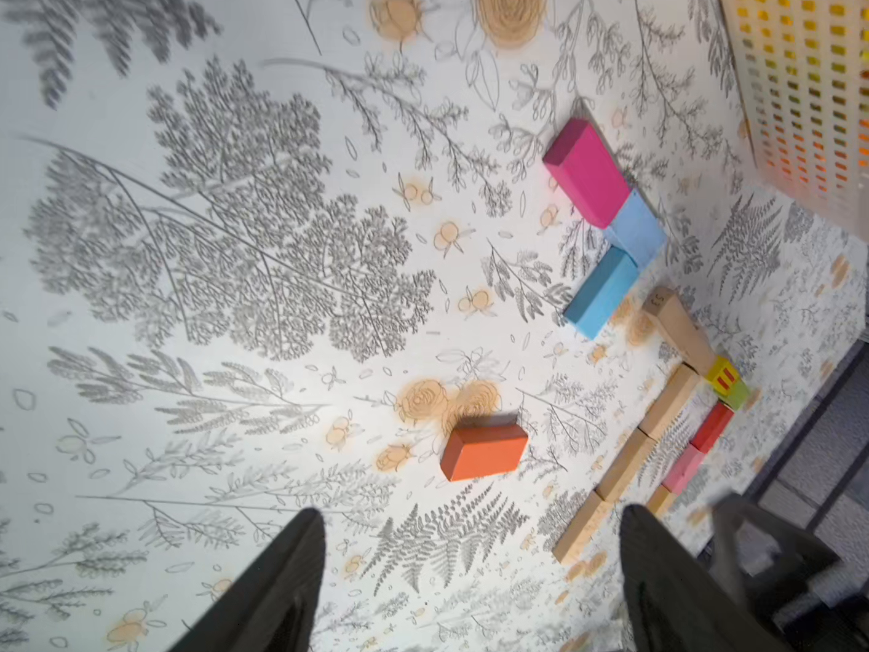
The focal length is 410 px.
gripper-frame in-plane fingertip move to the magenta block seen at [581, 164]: 2.5 in to the right, 1.7 in up
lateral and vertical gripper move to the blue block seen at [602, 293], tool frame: 3.6 in to the right, 1.6 in down
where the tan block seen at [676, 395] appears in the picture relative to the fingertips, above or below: above
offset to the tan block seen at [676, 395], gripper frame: 8.2 in to the right, 7.3 in down, 10.2 in forward
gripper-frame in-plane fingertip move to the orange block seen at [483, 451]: 0.4 in to the right, 5.1 in down
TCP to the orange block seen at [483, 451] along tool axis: 5.5 in
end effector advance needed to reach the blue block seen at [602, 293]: 7.4 in
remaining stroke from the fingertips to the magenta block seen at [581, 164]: 6.6 in
